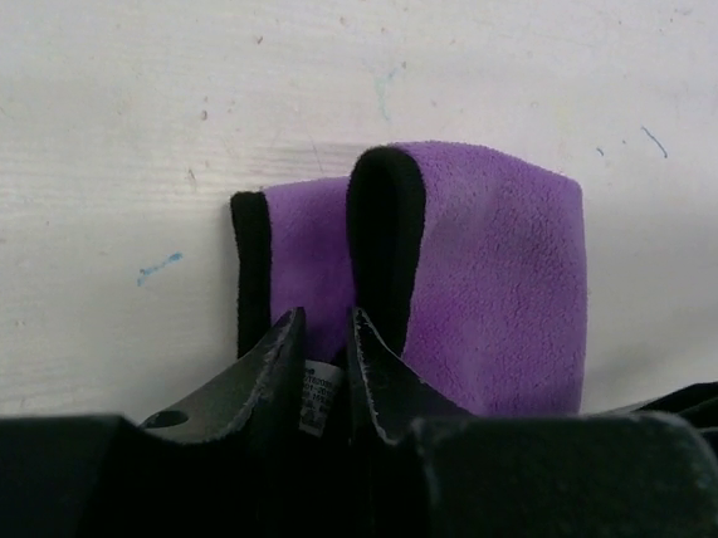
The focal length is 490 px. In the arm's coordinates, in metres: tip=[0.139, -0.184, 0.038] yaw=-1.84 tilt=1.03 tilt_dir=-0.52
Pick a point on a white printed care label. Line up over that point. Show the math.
White printed care label: pixel (322, 377)
Going straight down, the gripper lands at: (315, 320)
Error right in the picture ≈ -0.003 m
Error up in the picture ≈ -0.016 m
Picture right, in the arm's axes = (cos(yaw), sin(yaw)) = (cos(-1.84), sin(-1.84)) = (-0.266, -0.964)
Picture up, in the arm's axes = (-sin(yaw), cos(yaw)) = (0.964, -0.266)
Move = error right × picture right + error up × picture up = -0.003 × (-0.266, -0.964) + (-0.016) × (0.964, -0.266) = (-0.015, 0.007) m
Target = tip + move = (0.139, -0.184) + (-0.015, 0.007) = (0.124, -0.177) m
Distance to move = √((-0.015)² + 0.007²) = 0.017 m
Lined up before moving (within 0.02 m)? 0.017 < 0.02, so yes
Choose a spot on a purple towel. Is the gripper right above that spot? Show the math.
Purple towel: pixel (467, 260)
Going straight down, the gripper lands at: (315, 320)
Error right in the picture ≈ 0.055 m
Error up in the picture ≈ 0.020 m
Picture right, in the arm's axes = (cos(yaw), sin(yaw)) = (cos(-1.84), sin(-1.84)) = (-0.266, -0.964)
Picture up, in the arm's axes = (-sin(yaw), cos(yaw)) = (0.964, -0.266)
Move = error right × picture right + error up × picture up = 0.055 × (-0.266, -0.964) + 0.020 × (0.964, -0.266) = (0.005, -0.058) m
Target = tip + move = (0.139, -0.184) + (0.005, -0.058) = (0.144, -0.242) m
Distance to move = √(0.005² + (-0.058)²) = 0.058 m
Lined up (within 0.02 m)? 0.058 ≥ 0.02, so no
